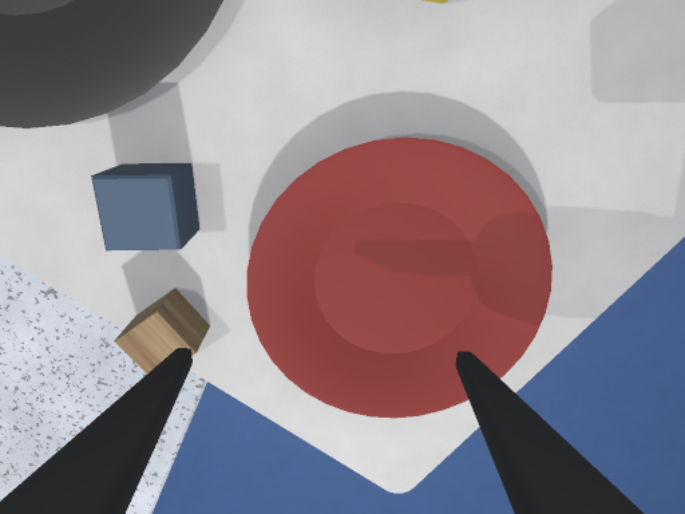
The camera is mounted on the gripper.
What's the distance to the plate located at 398,276 from the camera position? Write numbers in words. two hundred eighty-three millimetres
What's the distance to the block located at 146,206 from the camera position? Write numbers in words. two hundred thirty-one millimetres
What's the distance to the spot at pixel 622,424 from the camera position? Write numbers in words. one thousand three hundred one millimetres
What's the distance to the spot at pixel 224,410 from the camera position? Write numbers in words. one thousand two hundred seventy millimetres
What's the distance to the spot at pixel 323,328 from the camera position? Write numbers in words. two hundred ninety-two millimetres
What's the distance to the spot at pixel 133,289 from the camera position? Write numbers in words. two hundred eighty-eight millimetres
depth from camera for the spot at pixel 359,107
Write numbers in words. two hundred fifty-three millimetres
What is the distance between the camera and the spot at pixel 624,216? Write numbers in words. two hundred seventy-five millimetres
